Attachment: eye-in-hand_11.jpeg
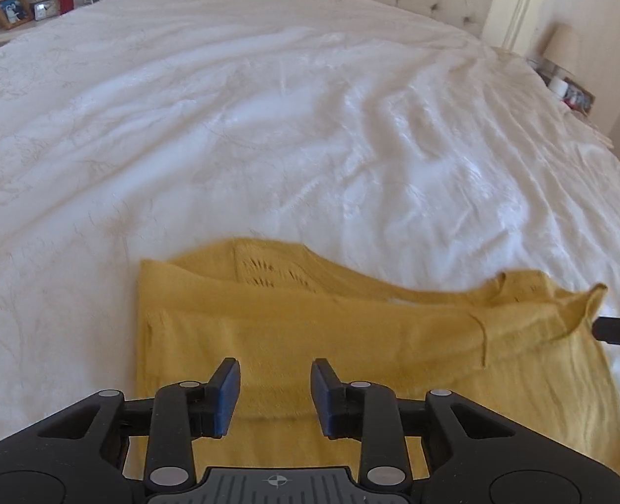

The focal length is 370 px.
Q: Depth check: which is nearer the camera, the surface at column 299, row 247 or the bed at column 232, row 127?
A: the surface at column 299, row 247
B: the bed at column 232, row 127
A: A: the surface at column 299, row 247
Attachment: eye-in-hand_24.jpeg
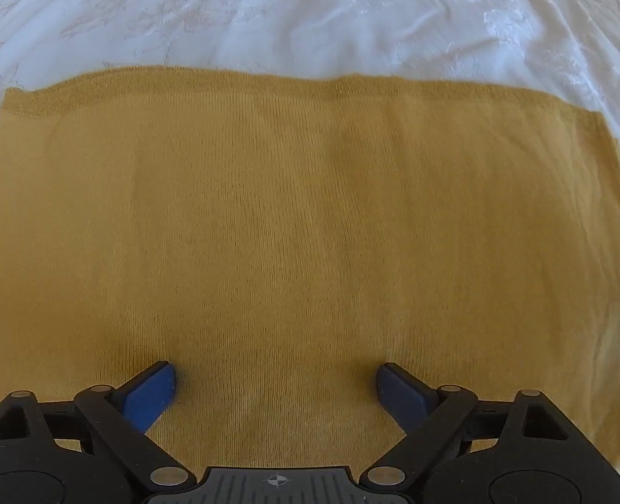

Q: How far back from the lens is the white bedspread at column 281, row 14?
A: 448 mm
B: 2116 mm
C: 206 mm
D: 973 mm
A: C: 206 mm
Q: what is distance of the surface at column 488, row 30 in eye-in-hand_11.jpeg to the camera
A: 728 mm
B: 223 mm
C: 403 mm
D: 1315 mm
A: D: 1315 mm
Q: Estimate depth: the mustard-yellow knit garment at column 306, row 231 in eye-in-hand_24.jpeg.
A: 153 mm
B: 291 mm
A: A: 153 mm
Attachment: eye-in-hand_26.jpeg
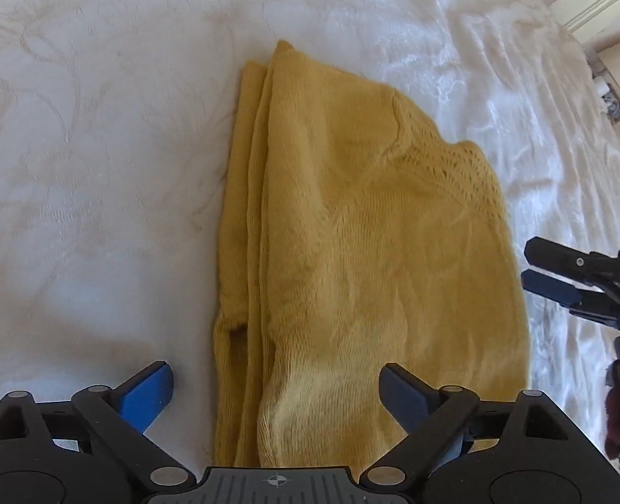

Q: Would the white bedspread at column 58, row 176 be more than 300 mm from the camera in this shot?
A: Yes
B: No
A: B: No
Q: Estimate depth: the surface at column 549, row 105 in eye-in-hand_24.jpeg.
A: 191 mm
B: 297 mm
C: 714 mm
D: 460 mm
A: A: 191 mm
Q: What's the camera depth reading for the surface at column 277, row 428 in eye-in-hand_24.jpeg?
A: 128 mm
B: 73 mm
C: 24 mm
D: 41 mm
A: A: 128 mm
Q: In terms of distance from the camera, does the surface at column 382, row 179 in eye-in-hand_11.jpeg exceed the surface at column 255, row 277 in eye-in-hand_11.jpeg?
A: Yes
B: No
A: A: Yes
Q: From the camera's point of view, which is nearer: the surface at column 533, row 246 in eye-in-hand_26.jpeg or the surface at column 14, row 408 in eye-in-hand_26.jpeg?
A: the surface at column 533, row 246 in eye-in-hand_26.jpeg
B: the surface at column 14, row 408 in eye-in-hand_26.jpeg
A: B: the surface at column 14, row 408 in eye-in-hand_26.jpeg
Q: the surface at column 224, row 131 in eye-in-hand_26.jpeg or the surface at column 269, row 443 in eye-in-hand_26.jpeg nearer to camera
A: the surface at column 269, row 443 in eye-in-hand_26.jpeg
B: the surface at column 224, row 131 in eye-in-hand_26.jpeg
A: A: the surface at column 269, row 443 in eye-in-hand_26.jpeg
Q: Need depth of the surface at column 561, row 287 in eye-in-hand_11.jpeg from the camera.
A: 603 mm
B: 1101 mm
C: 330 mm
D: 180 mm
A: C: 330 mm
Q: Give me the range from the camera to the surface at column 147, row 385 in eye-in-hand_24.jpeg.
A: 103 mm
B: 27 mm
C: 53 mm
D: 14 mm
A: A: 103 mm
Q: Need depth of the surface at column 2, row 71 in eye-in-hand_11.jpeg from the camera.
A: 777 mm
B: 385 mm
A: B: 385 mm
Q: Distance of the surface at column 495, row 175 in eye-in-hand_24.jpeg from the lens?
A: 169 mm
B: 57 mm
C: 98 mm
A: A: 169 mm
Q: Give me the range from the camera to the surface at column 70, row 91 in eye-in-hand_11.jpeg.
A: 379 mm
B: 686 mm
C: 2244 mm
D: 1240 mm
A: A: 379 mm
